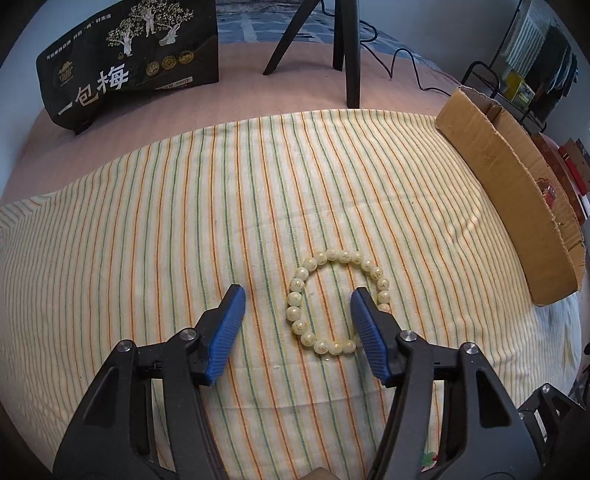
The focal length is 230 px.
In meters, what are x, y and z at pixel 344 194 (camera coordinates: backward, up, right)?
(-0.153, 0.027, 0.034)

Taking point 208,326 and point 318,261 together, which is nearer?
point 208,326

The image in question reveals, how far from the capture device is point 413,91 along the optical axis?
10.66 inches

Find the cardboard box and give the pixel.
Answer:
[509,192]

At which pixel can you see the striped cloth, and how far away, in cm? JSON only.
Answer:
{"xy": [184, 222], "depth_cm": 13.0}

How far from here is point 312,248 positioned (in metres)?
0.132

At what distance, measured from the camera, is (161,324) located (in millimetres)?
101

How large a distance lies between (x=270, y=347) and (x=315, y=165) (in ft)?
0.406

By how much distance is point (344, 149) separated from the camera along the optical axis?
17.3 cm

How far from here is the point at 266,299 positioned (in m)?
0.116

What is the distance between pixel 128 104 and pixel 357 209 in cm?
29.1

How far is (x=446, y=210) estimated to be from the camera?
0.159m

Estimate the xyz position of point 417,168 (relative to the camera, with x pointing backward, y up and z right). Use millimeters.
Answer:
(-175, 57, 108)

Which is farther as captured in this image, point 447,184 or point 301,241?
point 447,184

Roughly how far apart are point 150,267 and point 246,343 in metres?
0.072

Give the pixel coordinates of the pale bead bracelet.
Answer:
(334, 300)

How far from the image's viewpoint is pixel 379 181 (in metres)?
0.162

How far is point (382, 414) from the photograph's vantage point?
0.090m

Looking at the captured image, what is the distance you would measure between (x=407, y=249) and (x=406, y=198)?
4.4 cm
